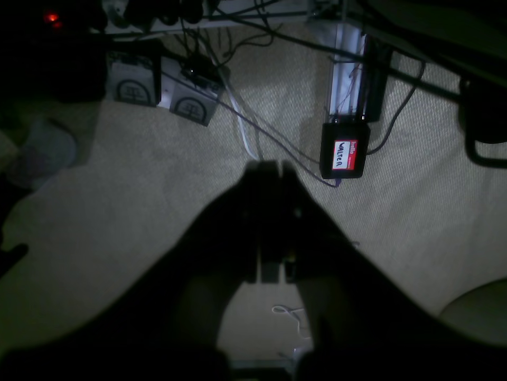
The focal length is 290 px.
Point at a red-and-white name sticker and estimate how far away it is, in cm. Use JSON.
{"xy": [345, 154], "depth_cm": 54.1}
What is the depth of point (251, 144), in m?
0.640
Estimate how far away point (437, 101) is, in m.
0.587
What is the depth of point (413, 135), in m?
0.628
